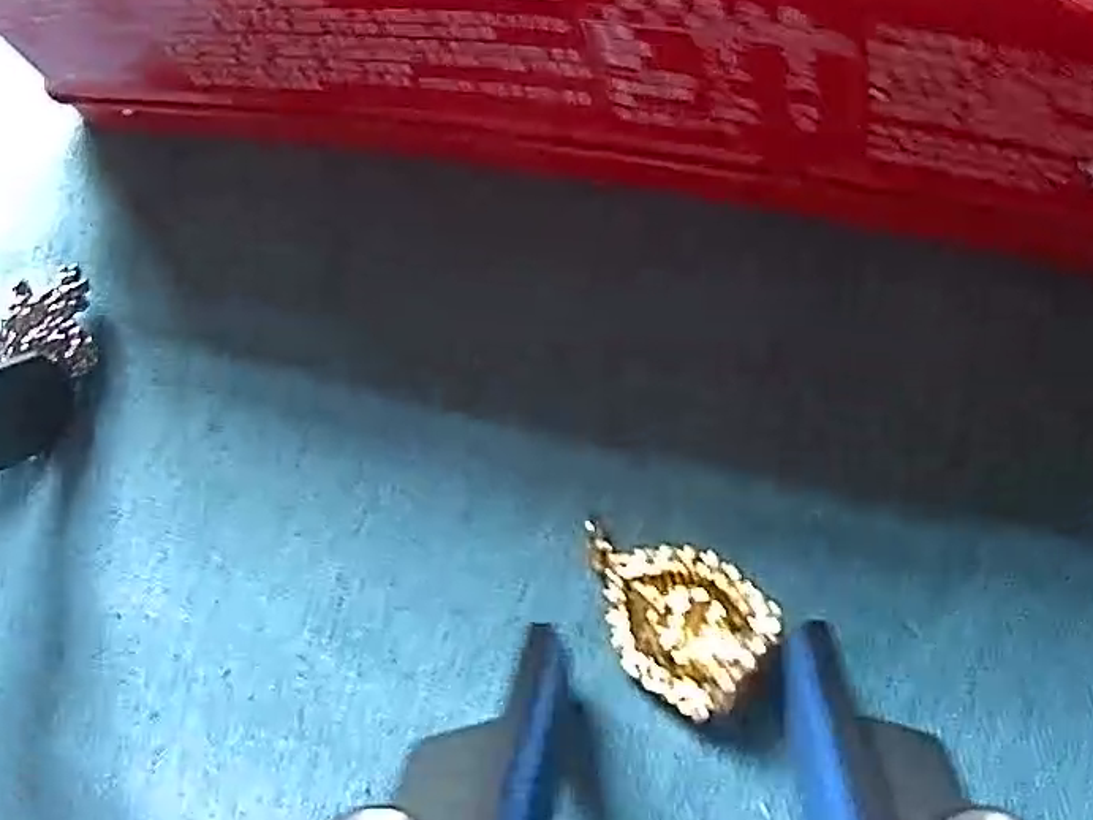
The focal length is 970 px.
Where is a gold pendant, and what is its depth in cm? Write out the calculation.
Pixel: (687, 621)
Edges: (589, 557), (755, 673)
Span in pixels = √((755 - 589)² + (673 - 557)²) = 203 px
True span ≈ 2.8 cm
Distance = focal length × true span / span in pixels = 970 × 2.8 / 203 = 13.4 cm
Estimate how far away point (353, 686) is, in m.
0.134
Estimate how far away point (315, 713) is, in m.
0.133
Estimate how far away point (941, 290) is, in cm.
13.8
